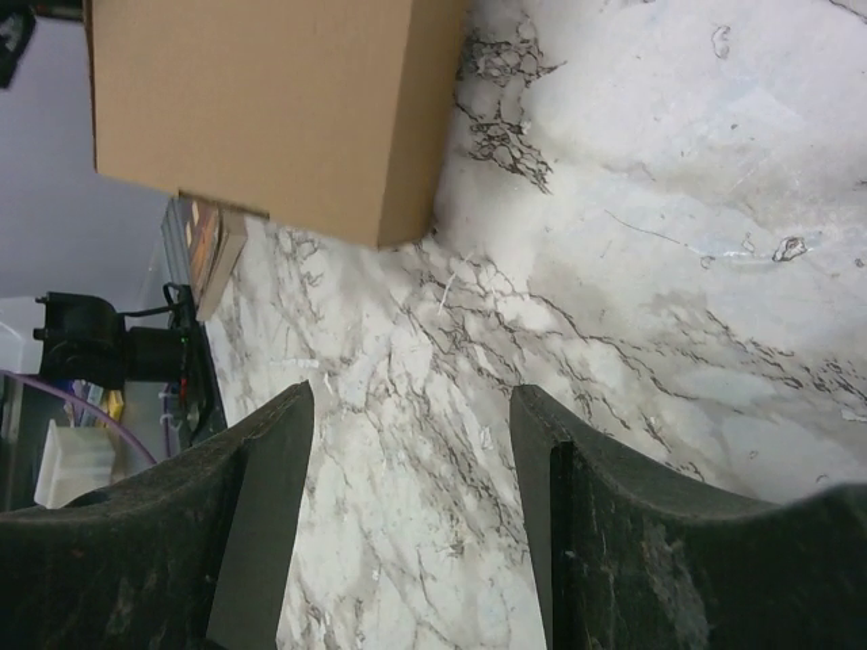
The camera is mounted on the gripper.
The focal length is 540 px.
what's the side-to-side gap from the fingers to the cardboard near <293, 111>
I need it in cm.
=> 5.7 centimetres left
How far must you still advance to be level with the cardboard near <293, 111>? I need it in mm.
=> about 155 millimetres
